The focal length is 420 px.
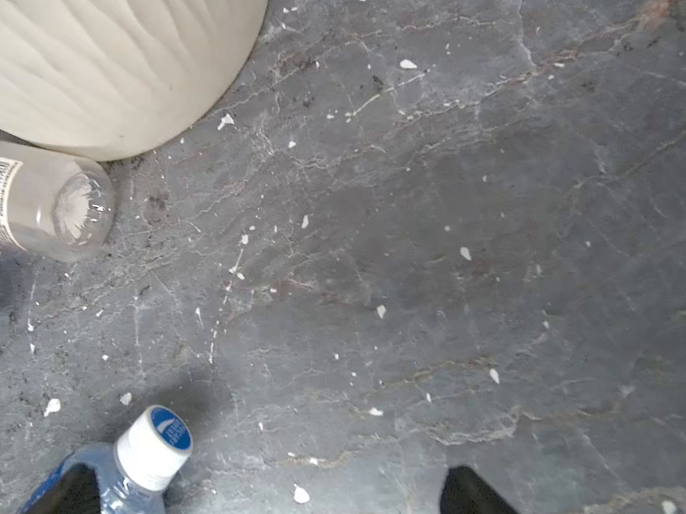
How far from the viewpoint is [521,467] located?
212 mm

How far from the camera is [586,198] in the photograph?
0.23 metres

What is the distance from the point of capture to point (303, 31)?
0.836ft

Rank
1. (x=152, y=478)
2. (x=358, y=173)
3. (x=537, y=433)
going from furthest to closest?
1. (x=358, y=173)
2. (x=537, y=433)
3. (x=152, y=478)

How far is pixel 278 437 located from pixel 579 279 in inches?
6.52

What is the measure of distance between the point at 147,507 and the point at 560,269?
22.5 cm

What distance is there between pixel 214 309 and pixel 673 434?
220mm

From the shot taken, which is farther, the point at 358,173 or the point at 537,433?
the point at 358,173

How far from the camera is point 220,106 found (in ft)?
0.83

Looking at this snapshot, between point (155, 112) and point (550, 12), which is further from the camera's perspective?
point (550, 12)

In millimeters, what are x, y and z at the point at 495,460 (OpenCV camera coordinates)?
(68, 89, 213)

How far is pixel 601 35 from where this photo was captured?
237 mm

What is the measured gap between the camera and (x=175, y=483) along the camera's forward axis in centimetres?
22.3

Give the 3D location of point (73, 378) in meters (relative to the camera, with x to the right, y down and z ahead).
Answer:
(-0.168, 0.071, 0.236)

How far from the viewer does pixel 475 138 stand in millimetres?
235

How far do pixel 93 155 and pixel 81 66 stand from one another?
84 mm

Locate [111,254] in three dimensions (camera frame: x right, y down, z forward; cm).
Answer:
(-14.9, -0.1, 24.6)

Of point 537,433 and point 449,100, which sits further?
point 449,100

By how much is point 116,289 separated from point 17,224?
0.216ft

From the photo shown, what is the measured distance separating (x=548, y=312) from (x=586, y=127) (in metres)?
0.09

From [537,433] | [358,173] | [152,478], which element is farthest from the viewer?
[358,173]

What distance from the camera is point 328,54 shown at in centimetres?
25.1

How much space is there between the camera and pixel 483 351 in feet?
0.72
